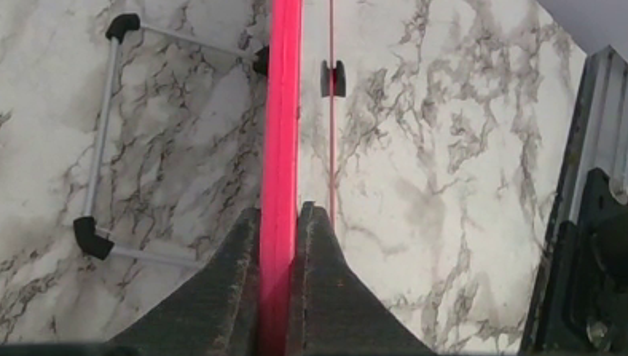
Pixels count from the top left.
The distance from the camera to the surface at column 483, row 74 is 26 in.
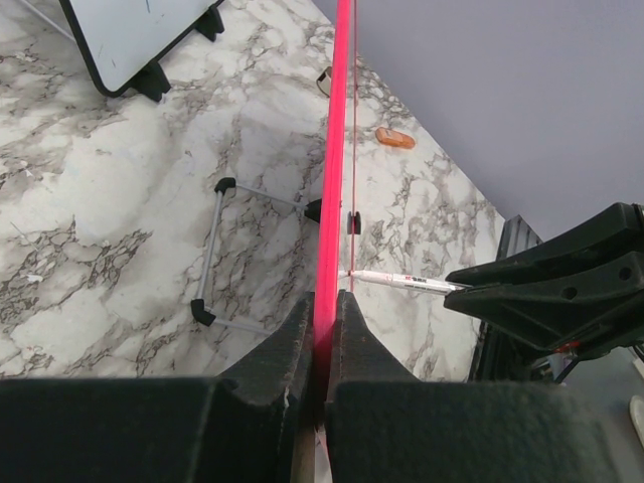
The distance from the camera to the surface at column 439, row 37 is 29 in.
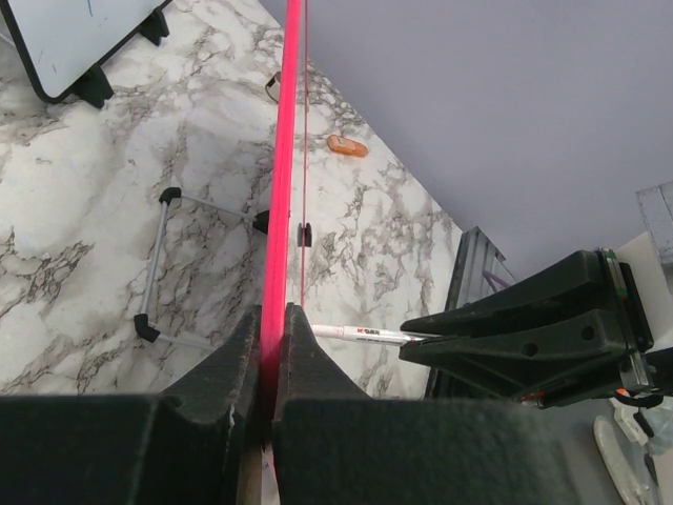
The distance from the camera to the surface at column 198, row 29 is 23 in.
